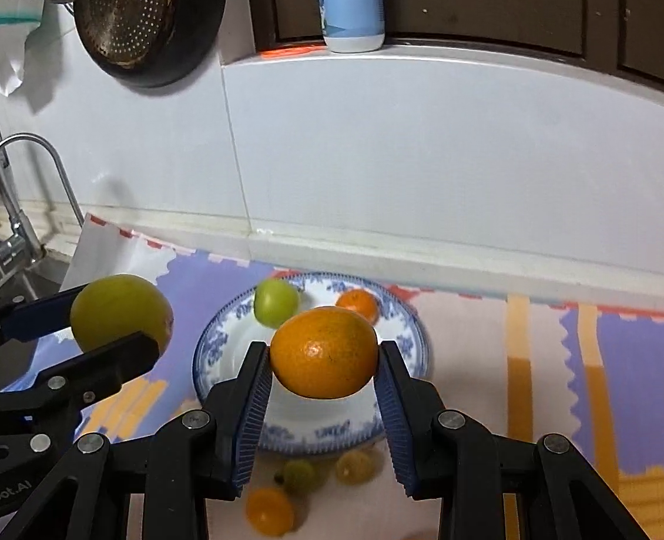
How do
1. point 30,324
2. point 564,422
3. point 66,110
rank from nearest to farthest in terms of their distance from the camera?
point 30,324 < point 564,422 < point 66,110

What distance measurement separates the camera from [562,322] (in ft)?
1.09

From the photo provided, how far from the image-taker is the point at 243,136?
363mm

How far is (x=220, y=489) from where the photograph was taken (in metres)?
0.06

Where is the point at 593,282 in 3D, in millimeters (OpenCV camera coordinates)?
(285, 17, 319)

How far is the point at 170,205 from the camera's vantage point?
0.46 m

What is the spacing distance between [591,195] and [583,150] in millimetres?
48

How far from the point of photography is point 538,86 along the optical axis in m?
0.24

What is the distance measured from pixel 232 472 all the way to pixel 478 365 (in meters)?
0.29

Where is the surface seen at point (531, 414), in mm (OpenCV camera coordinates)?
(173, 127, 263)

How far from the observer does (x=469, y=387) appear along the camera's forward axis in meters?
0.29

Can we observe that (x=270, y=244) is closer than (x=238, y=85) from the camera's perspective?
No

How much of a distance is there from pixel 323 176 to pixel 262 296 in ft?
0.45

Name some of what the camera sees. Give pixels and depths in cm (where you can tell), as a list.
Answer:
- colourful patterned mat [640, 367]
- plate [223, 349]: 33.9 cm
- small green apple [277, 300]: 34.5 cm
- small tangerine [360, 305]

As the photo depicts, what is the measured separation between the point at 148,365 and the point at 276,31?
37.0cm

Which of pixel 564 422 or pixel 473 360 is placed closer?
pixel 564 422

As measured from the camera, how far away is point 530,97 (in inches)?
9.85

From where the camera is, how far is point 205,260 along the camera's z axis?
0.46 metres
